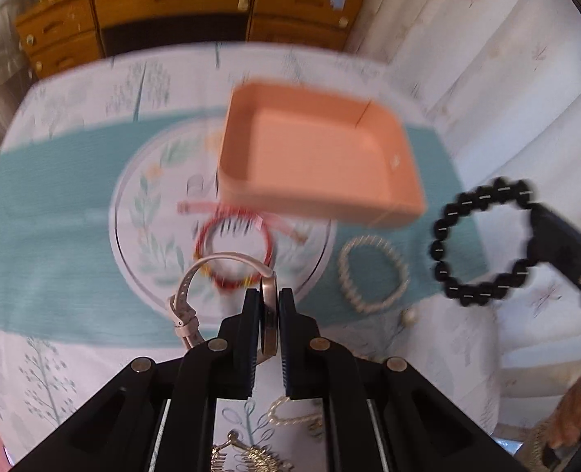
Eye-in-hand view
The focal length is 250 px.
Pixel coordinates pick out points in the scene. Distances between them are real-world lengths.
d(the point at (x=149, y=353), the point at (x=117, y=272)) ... 2.7 in
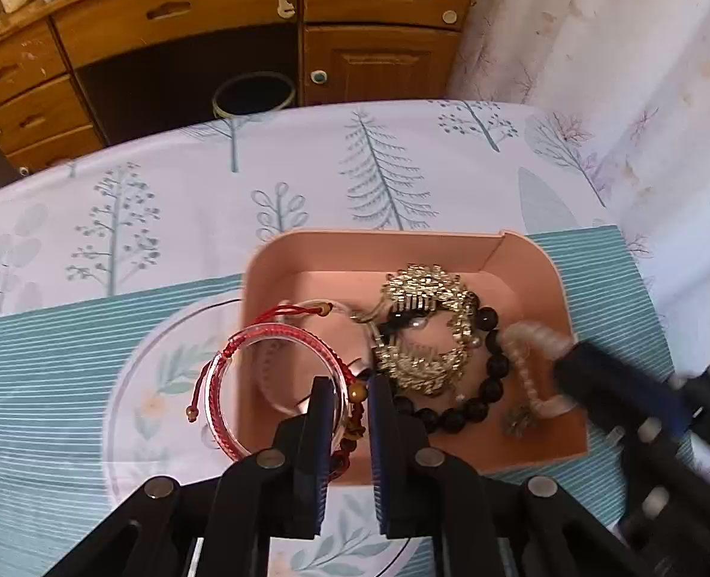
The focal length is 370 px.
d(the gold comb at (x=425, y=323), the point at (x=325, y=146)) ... 6.4 in
